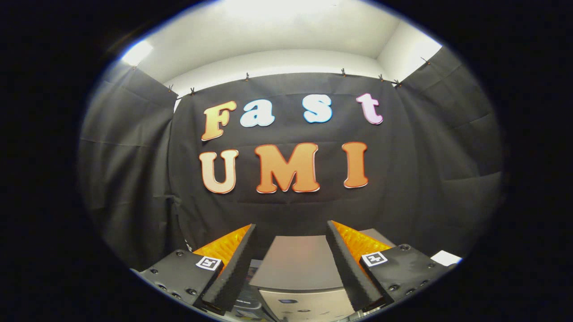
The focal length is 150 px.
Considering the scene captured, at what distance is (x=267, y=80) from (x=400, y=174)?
4.023 feet

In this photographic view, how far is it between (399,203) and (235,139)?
117.3cm

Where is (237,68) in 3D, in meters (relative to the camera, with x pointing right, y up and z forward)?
(-0.529, 1.153, 1.095)

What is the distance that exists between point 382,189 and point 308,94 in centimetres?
85.6

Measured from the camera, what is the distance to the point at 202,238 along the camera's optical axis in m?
0.855

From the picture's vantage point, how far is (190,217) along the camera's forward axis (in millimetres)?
868

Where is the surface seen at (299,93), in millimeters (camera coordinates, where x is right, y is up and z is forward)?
(66, 575, 888)

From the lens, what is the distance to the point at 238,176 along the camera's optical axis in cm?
85.4

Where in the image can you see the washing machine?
(301, 264)

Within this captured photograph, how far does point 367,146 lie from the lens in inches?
30.88

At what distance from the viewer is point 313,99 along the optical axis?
86.8 cm

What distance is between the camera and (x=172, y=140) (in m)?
0.967

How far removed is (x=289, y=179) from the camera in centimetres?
81.1

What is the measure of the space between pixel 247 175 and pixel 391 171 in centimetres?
88.6

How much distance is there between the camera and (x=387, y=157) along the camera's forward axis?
30.06 inches
